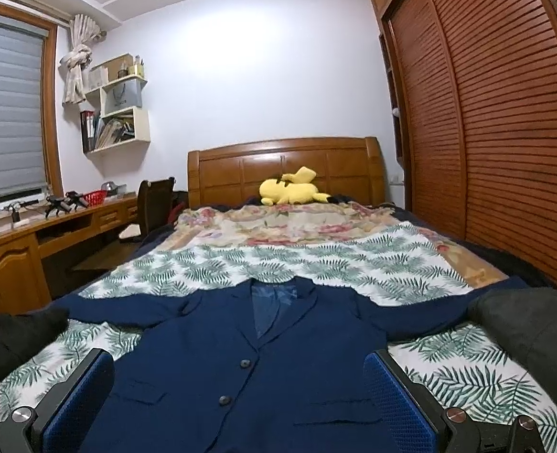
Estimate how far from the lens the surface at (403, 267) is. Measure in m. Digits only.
0.82

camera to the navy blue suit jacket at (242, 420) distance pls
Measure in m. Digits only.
0.30

